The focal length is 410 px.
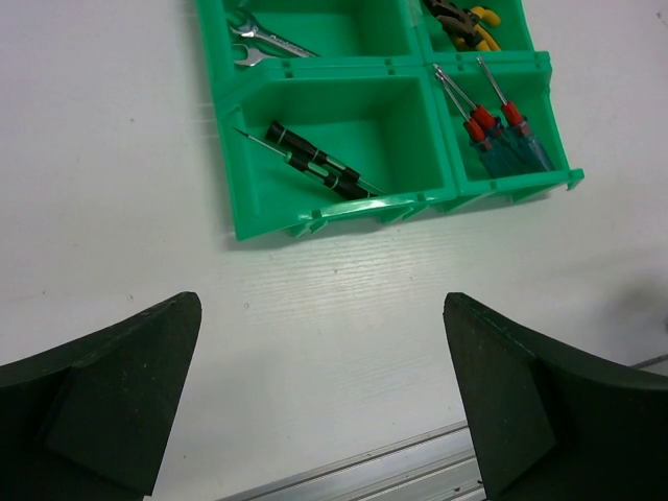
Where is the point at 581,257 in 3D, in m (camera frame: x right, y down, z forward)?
(0.279, 0.001, 0.459)

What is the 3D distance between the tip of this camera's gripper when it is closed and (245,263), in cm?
21.8

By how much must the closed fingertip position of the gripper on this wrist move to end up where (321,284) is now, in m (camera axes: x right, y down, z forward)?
(-0.007, 0.009, 0.220)

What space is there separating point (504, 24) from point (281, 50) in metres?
0.258

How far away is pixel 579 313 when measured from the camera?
445mm

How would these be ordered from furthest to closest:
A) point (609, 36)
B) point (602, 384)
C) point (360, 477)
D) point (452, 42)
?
point (609, 36), point (452, 42), point (360, 477), point (602, 384)

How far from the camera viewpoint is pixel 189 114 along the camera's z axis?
0.364 m

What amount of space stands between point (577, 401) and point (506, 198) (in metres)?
0.412

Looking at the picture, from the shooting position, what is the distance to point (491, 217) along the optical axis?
0.434 metres

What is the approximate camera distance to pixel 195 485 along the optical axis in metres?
0.315

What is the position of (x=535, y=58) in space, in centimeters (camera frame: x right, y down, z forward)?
(19.1, -18.9, 38.7)

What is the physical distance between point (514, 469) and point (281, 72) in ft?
0.985

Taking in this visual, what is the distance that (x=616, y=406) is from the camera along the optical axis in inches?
2.31

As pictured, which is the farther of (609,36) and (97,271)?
(609,36)

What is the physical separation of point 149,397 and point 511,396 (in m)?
0.093

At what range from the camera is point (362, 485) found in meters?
0.350

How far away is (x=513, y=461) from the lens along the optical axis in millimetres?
93

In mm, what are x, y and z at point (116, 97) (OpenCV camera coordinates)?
(-190, -137, 348)

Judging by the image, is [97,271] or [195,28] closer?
[97,271]

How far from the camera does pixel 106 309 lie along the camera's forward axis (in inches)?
12.53

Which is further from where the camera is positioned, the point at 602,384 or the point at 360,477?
the point at 360,477

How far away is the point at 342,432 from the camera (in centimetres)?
35.3

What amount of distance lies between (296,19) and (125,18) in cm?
15.8

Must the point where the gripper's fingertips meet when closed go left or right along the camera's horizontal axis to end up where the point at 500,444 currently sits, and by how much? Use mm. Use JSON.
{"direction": "right", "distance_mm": 47}

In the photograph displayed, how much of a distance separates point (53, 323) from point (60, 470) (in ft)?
0.929

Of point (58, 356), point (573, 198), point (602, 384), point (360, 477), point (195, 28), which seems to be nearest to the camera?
point (602, 384)

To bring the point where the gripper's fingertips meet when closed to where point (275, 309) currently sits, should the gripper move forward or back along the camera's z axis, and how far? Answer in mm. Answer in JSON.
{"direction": "forward", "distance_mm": 205}
